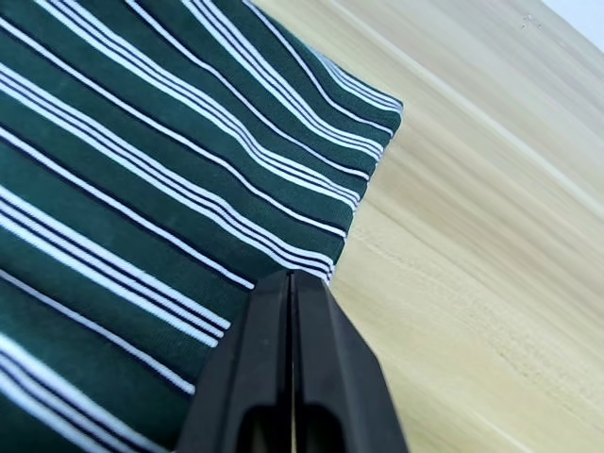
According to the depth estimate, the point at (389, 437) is 1.8 in from the camera.
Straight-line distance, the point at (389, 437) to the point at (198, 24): 5.8 in.
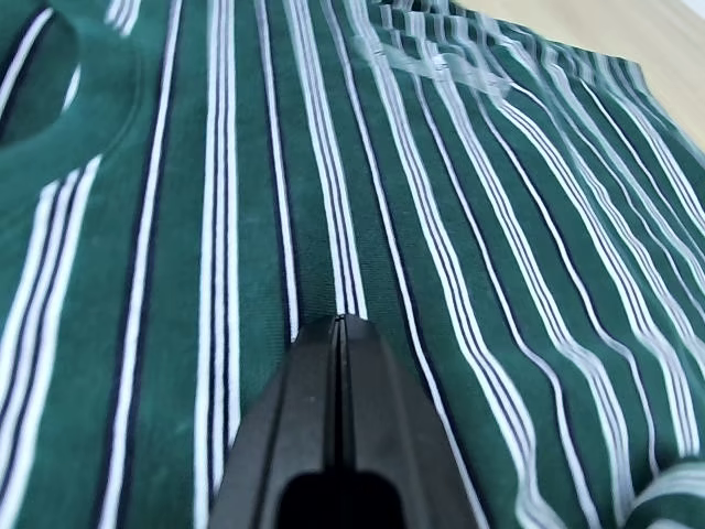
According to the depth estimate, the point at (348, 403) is 2.5 in from the camera.
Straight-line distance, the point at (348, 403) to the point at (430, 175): 4.7 in.
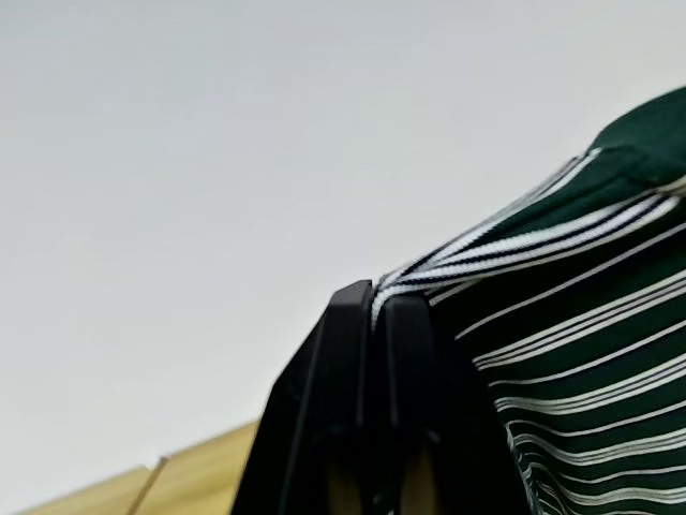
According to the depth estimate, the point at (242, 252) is 18.2 in from the camera.
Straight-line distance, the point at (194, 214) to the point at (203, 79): 6.4 in.
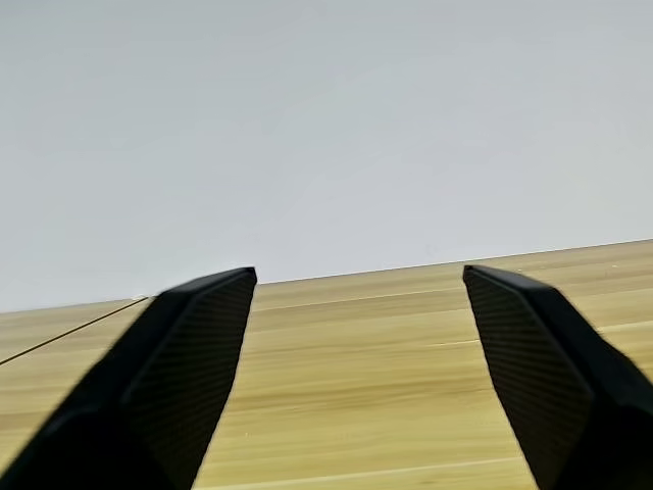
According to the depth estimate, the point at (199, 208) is 24.1 in from the camera.
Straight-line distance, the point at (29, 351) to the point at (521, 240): 36.3 in.
